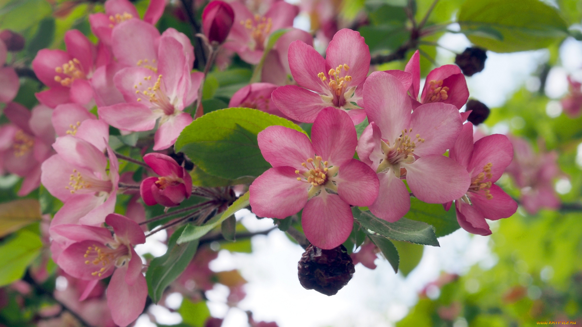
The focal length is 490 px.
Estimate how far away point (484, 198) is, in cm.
14.9
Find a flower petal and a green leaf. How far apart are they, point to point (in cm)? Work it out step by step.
Flower petal: at (387, 104), depth ≈ 13.3 cm
Green leaf: at (229, 141), depth ≈ 14.9 cm
Offset in the image plane ≈ 4.6 cm
Depth offset = 14.9 - 13.3 = 1.6 cm
Distance = √(offset in the image plane² + depth offset²) = √(4.6² + 1.6²) = 4.9 cm
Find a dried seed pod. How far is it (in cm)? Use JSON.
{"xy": [325, 269], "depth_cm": 13.6}
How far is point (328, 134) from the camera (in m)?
0.130
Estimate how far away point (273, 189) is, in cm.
13.0
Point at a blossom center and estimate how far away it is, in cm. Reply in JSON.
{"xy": [87, 183], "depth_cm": 16.8}
